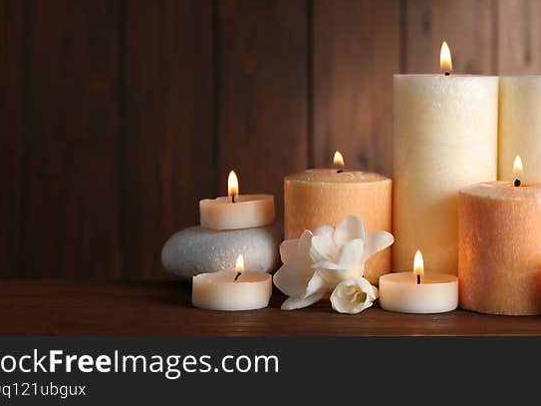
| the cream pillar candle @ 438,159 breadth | 5cm. |
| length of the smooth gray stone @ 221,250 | 6cm. |
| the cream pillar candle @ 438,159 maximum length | 12cm. |
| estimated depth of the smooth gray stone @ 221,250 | 73cm. |
